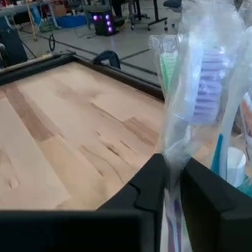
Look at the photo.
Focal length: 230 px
The arm brings its fingertips to the wrapped purple-bristled toothbrush at [206, 72] by translating the gripper 1.9 centimeters to the right, 3.8 centimeters up and 2.4 centimeters forward.
